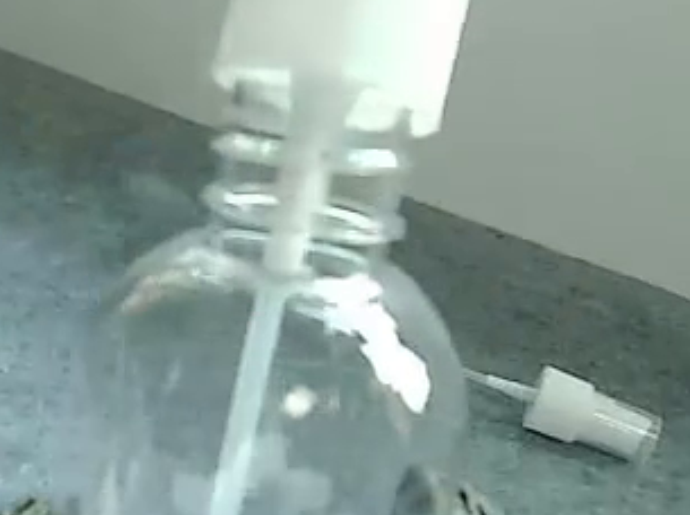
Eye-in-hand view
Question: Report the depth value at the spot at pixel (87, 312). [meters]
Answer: 0.376

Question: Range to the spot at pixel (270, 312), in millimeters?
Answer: 95

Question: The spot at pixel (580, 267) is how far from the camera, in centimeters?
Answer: 47.9

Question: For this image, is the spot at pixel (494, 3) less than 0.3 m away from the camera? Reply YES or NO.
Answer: NO

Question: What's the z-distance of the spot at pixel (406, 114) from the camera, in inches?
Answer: 3.8

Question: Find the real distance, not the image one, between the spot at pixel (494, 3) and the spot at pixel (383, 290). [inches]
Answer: 15.0

